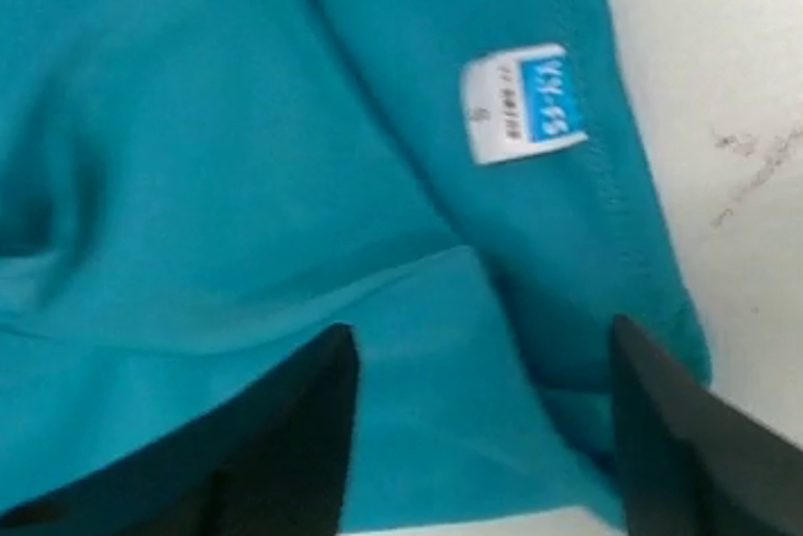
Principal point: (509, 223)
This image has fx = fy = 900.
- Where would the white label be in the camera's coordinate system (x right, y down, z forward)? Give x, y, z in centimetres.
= 0.2, -3.1, 21.4
